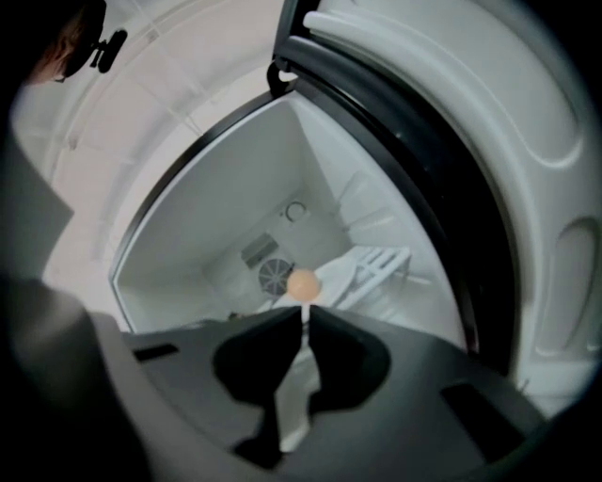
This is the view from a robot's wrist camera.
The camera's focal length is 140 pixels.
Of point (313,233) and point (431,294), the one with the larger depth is point (313,233).
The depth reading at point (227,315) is 29.7 cm.
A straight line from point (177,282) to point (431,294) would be 42.5 cm long.
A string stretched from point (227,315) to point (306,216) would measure 30.5 cm.
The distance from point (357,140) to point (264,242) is 26.5 cm.
